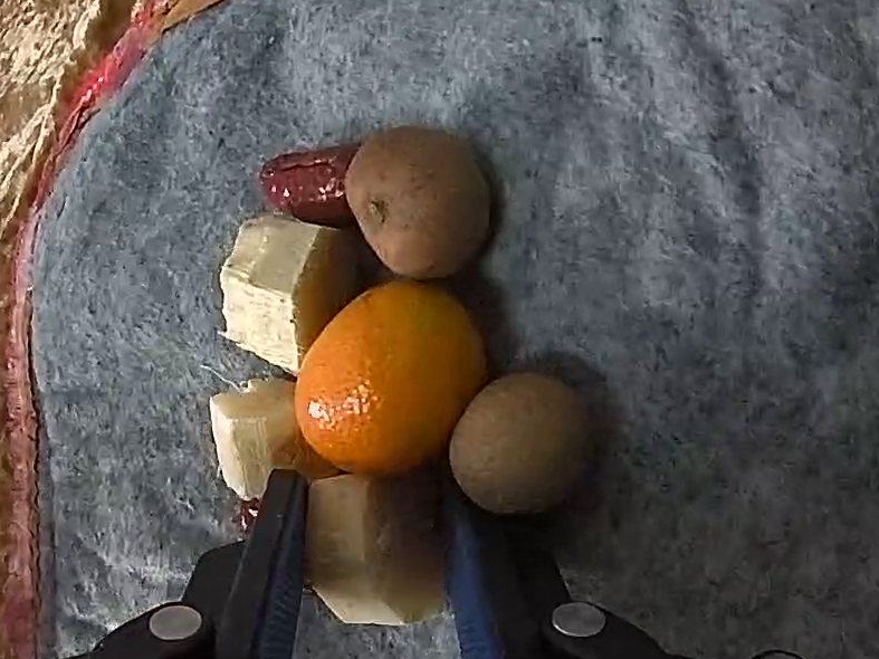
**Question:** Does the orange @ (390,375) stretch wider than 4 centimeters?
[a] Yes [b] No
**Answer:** b

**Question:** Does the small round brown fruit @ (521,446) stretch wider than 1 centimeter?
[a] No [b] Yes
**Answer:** b

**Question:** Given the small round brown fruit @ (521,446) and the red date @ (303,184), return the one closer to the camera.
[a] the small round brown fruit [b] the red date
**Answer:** a

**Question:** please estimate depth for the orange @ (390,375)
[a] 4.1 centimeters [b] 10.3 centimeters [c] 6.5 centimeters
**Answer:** b

